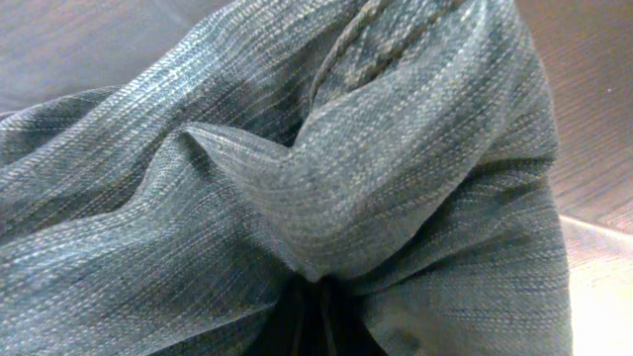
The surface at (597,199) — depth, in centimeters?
Around 15.3 centimeters.

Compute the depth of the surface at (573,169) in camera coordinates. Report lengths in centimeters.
Around 15.0 centimeters.

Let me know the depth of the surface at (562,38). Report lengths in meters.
Around 0.142 meters.

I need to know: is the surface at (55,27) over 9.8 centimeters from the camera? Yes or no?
Yes.

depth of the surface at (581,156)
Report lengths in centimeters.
Around 15.0 centimeters.

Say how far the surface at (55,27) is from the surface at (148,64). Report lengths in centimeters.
Around 3.8 centimeters.

